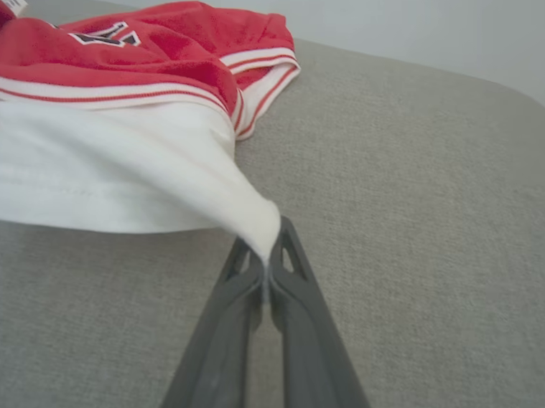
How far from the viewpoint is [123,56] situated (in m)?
0.194

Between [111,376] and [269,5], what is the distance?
0.538 metres

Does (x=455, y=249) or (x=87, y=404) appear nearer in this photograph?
(x=87, y=404)

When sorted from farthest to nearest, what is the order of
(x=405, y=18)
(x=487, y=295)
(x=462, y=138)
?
1. (x=405, y=18)
2. (x=462, y=138)
3. (x=487, y=295)

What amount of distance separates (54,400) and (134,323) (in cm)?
3.9

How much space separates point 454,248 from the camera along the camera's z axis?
19.6 cm

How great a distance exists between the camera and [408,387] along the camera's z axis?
0.144 m

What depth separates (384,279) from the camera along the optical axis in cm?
17.7

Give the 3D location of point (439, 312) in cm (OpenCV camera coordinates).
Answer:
(8.2, 5.4, 16.7)

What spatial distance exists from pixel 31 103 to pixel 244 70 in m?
0.170

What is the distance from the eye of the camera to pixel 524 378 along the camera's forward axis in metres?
0.149

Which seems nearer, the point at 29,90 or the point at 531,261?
the point at 29,90

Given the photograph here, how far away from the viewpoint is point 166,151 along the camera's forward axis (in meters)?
0.116

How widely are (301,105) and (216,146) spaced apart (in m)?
0.160

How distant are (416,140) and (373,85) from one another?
84 millimetres

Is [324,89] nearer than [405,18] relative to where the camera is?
Yes

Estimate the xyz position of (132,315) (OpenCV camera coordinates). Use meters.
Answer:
(-0.061, 0.049, 0.152)

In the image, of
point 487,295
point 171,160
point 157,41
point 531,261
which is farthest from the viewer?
point 157,41

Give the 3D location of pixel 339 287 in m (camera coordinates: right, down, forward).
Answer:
(0.033, 0.041, 0.170)

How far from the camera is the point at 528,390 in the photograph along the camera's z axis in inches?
5.72

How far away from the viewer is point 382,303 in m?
0.168

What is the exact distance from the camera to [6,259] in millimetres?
159

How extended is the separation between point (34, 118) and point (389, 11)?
524 millimetres
